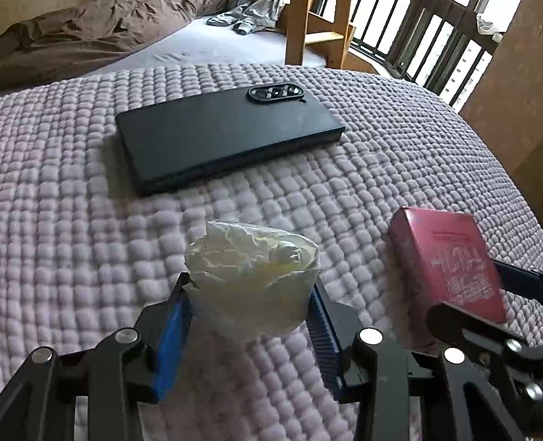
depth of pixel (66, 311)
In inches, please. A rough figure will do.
4 inches.

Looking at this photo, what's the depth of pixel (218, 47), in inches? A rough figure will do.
46 inches.

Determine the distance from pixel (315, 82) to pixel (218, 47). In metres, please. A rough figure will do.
1.14 metres.

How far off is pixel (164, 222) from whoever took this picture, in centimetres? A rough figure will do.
15 centimetres.

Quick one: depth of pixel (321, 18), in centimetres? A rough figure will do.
124 centimetres.

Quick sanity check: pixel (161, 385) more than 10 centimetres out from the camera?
No.

